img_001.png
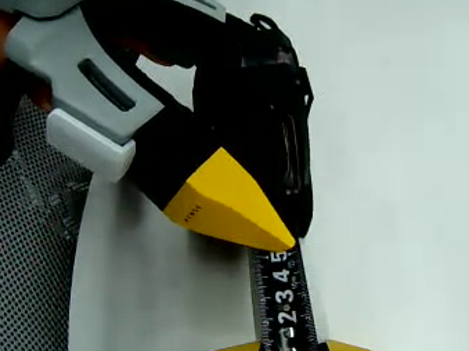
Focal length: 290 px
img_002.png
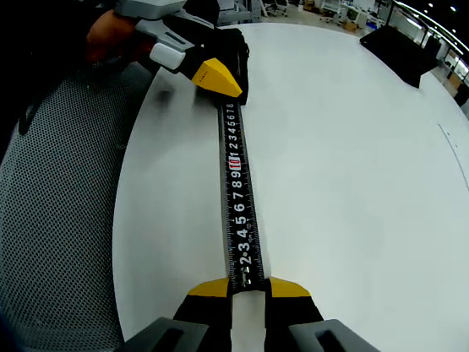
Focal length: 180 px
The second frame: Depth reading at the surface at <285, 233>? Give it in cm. 13.3
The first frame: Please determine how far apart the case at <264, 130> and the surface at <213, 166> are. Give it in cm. 2.8
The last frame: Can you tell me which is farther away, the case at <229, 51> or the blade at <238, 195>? case
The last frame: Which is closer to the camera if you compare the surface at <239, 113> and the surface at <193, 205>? surface at <193, 205>
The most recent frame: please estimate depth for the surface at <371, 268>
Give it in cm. 10.7
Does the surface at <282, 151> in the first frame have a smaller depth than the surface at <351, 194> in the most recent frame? Yep
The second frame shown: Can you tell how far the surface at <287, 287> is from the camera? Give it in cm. 8.4
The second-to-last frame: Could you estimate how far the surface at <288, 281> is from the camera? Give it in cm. 11.5
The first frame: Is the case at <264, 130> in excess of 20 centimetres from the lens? Nope
